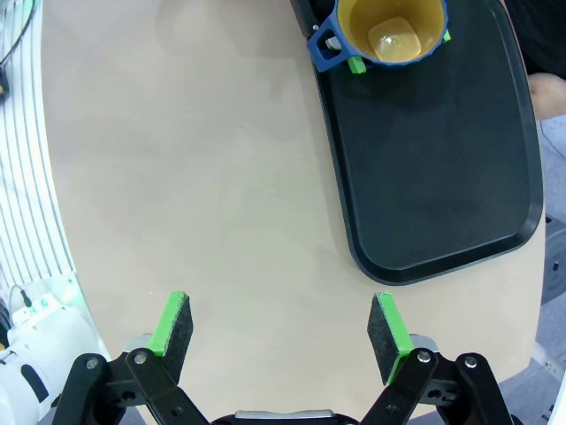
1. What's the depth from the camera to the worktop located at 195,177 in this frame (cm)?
31.1 centimeters
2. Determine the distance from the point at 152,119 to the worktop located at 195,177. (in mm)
78 millimeters
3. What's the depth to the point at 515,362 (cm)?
36.8 centimeters
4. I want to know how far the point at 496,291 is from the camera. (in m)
0.342 meters
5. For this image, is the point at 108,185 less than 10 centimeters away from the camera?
No
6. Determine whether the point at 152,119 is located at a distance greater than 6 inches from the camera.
Yes
